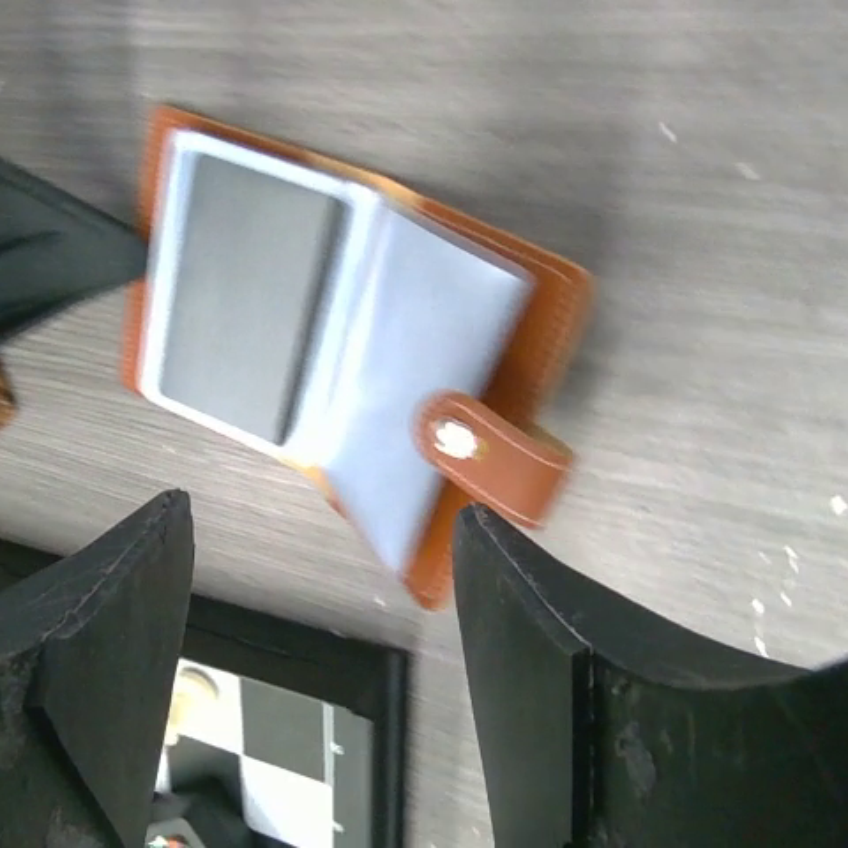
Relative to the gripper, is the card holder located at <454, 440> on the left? No
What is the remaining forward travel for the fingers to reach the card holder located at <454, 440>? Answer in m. 0.040
